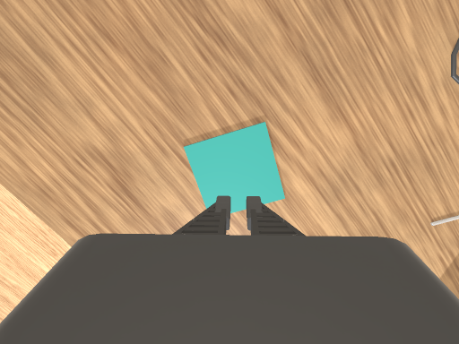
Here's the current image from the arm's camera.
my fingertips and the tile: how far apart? 0.088 m
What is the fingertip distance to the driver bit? 0.224 m
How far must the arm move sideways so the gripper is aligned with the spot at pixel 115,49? 0.096 m to the left
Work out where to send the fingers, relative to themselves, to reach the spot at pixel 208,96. 0.025 m to the left, 0.045 m up, 0.093 m forward
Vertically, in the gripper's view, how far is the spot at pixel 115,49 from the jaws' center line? 0.079 m up
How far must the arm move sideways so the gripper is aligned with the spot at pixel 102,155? 0.119 m to the left
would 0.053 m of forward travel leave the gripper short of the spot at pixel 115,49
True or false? true
